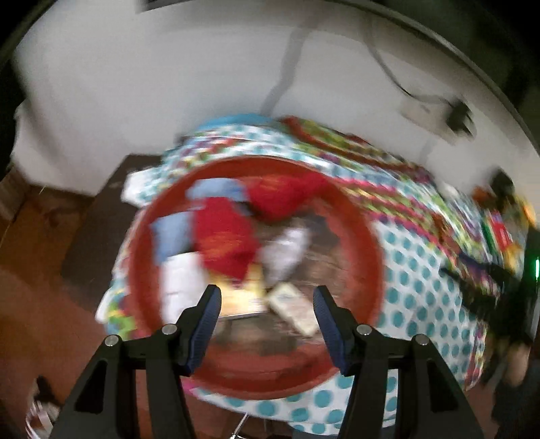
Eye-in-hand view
Prompt: what is distance of the point at (194, 117) to the camera
Answer in a sentence.
Response: It's roughly 45.0 cm from the lens.

Prompt: distance between the point at (118, 106) and the point at (176, 130)? Tell me briefly.
Response: Best guess: 22.9 cm.

Prompt: When you look at this picture and think about how far things are from the camera, which would you say is nearer, the point at (231, 315) or the point at (168, 328)? Answer in a sentence.
Response: The point at (168, 328) is closer to the camera.

Prompt: Note to self: check how much farther the point at (118, 106) is from the camera than the point at (226, 361). Answer in a sentence.
Response: The gap is 21.7 cm.

Prompt: closer one? the point at (177, 157) / the point at (176, 130)
Answer in a sentence.
Response: That's the point at (177, 157).

Prompt: Calculate the distance from the point at (231, 315) to the point at (177, 157). Answer in a sentence.
Response: It comes to 32.1 cm.

Prompt: need distance the point at (226, 361) to the point at (194, 117)
Tell me briefly.
Response: Estimated: 52.6 cm.

